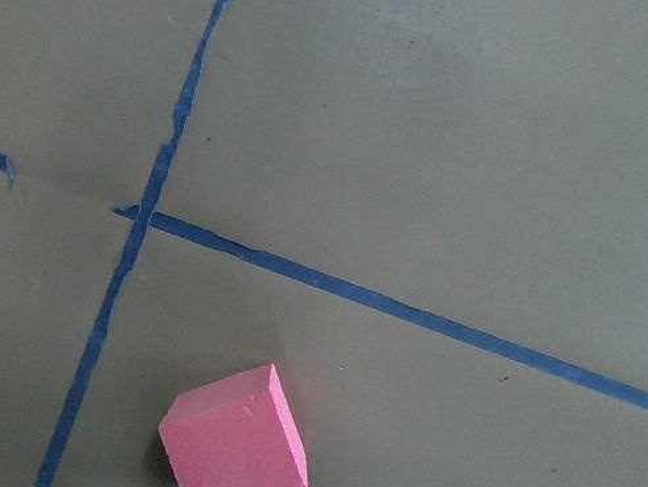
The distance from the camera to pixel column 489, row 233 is 0.38 m.
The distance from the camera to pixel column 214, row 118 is 0.37 m.
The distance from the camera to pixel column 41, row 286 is 0.36 m.
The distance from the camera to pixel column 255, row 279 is 0.37 m.
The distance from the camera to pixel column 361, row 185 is 0.37 m.
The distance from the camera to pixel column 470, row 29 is 0.37 m.
